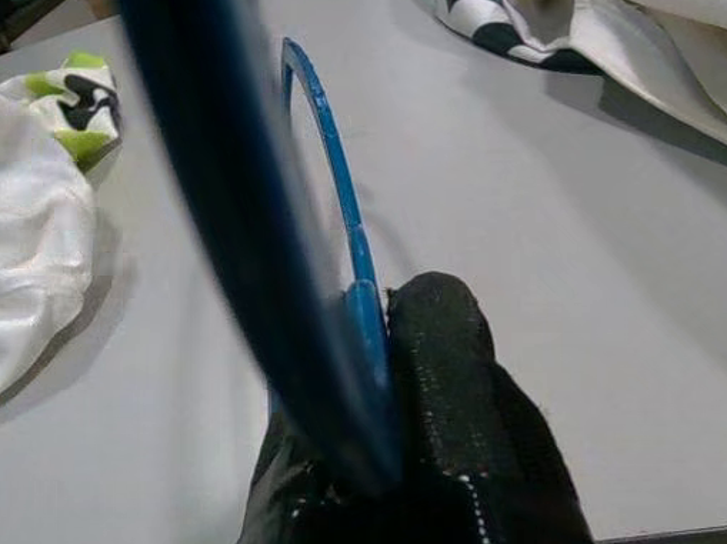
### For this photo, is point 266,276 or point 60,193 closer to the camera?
Point 266,276.

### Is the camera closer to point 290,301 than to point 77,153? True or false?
True.

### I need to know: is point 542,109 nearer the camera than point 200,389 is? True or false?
False.

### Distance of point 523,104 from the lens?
Approximately 11.7 inches.

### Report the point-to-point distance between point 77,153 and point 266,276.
Approximately 12.7 inches.

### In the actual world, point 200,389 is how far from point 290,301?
Approximately 5.4 inches.

